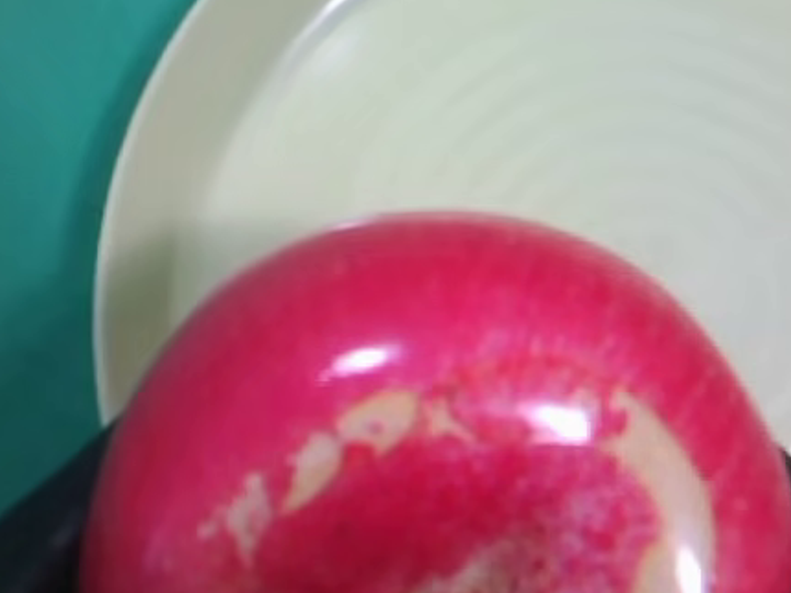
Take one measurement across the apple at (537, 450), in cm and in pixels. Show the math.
Real span: about 6.3 cm
Endpoints: (109, 450), (777, 450)
Span in pixels = 777 - 109 = 668 px
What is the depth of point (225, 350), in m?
0.08
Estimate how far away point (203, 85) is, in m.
0.15
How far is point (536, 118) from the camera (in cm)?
16.6
